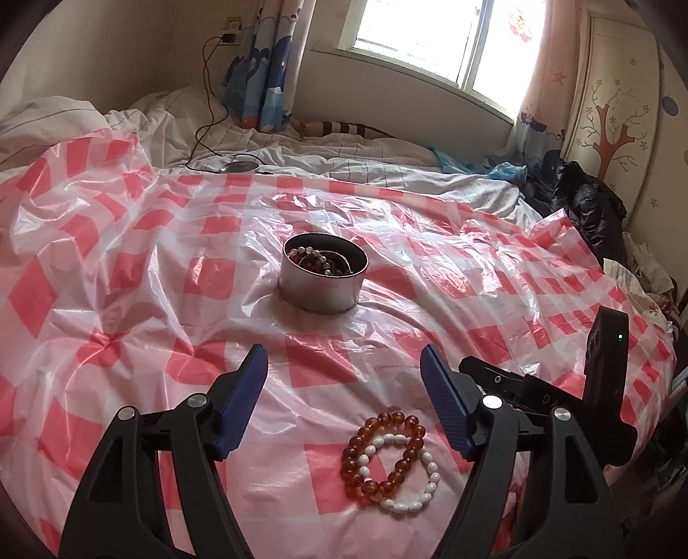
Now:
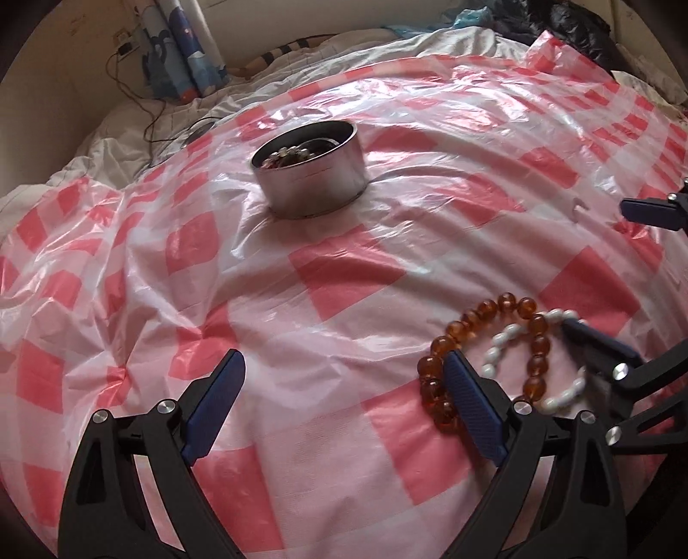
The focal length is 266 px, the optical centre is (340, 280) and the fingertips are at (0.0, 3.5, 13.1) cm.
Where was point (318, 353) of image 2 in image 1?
[285, 405]
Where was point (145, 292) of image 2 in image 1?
[159, 293]
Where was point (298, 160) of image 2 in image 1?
[316, 265]
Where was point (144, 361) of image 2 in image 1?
[141, 348]
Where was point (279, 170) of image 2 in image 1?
[300, 268]
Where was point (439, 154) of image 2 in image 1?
[415, 305]
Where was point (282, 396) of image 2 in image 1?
[255, 422]
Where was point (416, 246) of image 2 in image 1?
[370, 366]
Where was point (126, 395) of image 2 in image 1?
[112, 364]
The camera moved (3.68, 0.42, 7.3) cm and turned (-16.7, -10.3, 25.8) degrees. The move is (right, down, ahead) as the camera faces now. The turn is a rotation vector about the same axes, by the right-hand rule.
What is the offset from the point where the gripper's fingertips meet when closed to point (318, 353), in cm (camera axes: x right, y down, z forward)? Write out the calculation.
Same point in image 1: (285, 405)
Lens distortion: small
Corrected for the turn = (285, 405) rotated by (16.7, 10.3, -25.8) degrees = (373, 321)
Disparity in x = 373 - 318 = 55 px
Pixels from centre = 373 - 340 = 33 px
Depth = (focal length * move right - pixels from centre * move ahead) / disparity = (266 * 3.68 - 33 * 7.3) / 55 = (978.88 - 240.9) / 55 = 737.98 / 55 = 13.4 cm
Right of the camera ≈ -1.2 cm
Down from the camera ≈ 3.8 cm
From the fingertips = (right, down, depth) - fingertips = (-1.2, 3.8, 13.4) - (0.0, 3.5, 13.1) = (-1.2, 0.3, 0.3) cm
Would closing now pinch that exact spot? yes
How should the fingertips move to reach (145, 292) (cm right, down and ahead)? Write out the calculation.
Same point in image 1: (159, 293)
Lens distortion: too large to triangulate
Depth ≈ 18.6 cm
Right of the camera ≈ -17.1 cm
Down from the camera ≈ 1.0 cm
From the fingertips = (right, down, depth) - fingertips = (-17.1, 1.0, 18.6) - (0.0, 3.5, 13.1) = (-17.1, -2.5, 5.5) cm
Would closing now pinch that exact spot? no
